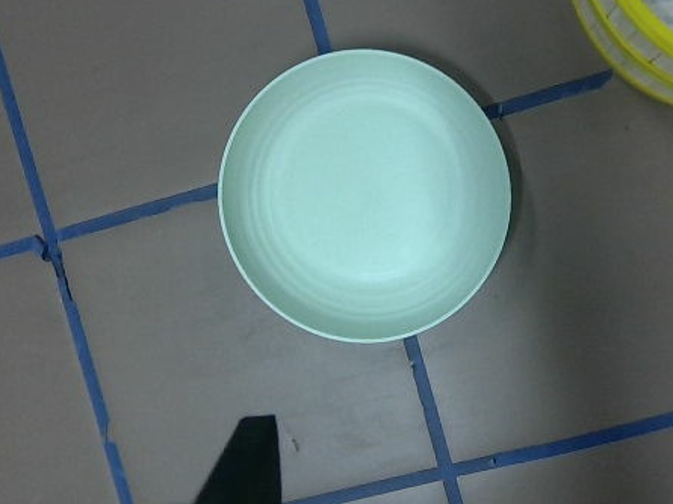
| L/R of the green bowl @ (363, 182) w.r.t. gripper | Left |
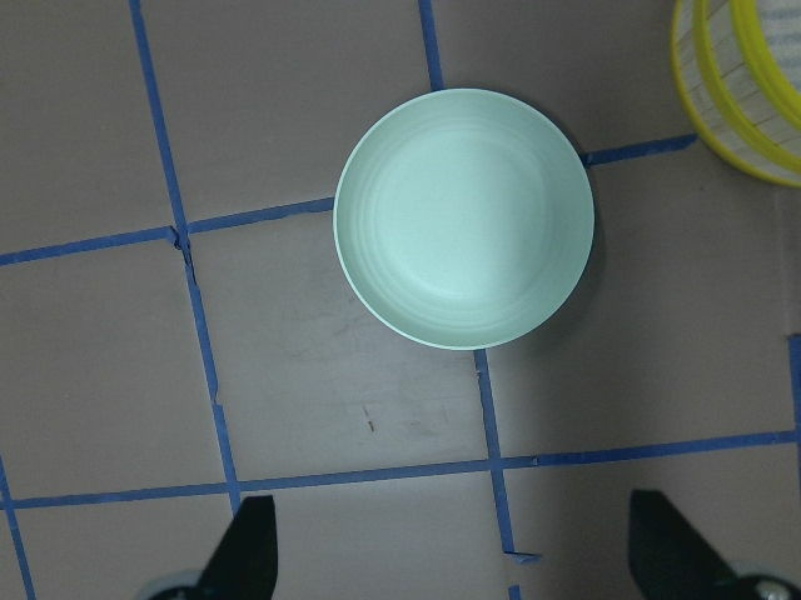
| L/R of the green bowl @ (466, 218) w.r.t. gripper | Right |
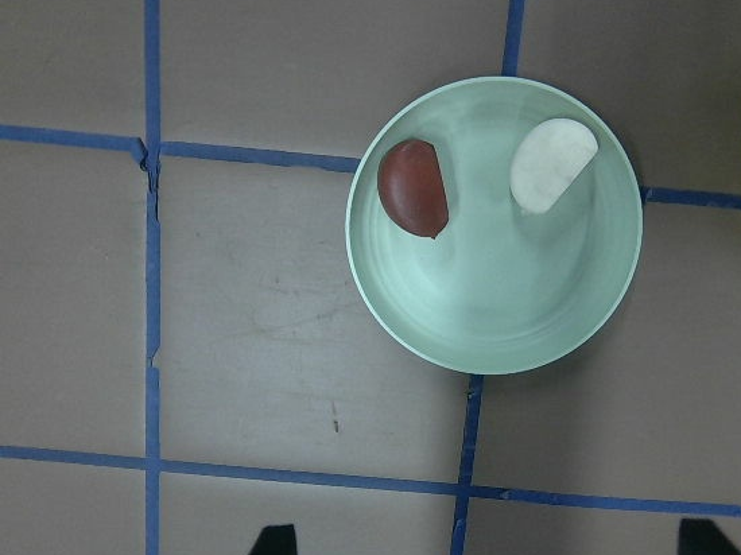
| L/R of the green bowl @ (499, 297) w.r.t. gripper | Right |
